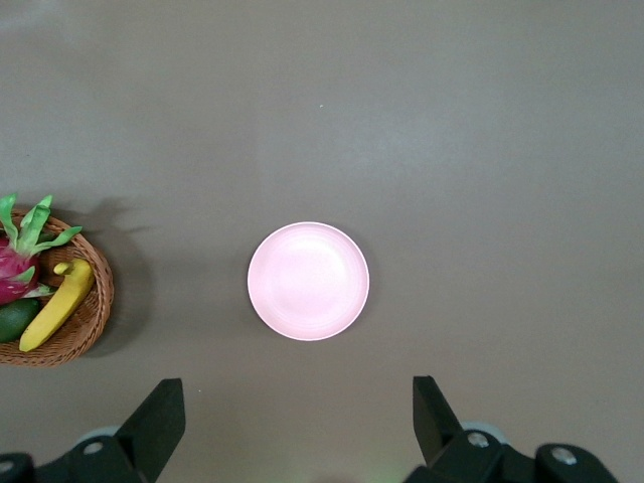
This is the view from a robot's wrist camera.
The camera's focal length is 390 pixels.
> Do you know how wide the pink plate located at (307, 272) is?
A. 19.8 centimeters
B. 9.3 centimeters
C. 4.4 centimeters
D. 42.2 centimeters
A
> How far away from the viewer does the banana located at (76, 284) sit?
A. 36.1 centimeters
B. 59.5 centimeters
B
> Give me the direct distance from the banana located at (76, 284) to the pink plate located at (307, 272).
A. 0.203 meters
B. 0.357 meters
B
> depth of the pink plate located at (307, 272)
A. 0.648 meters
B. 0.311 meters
A
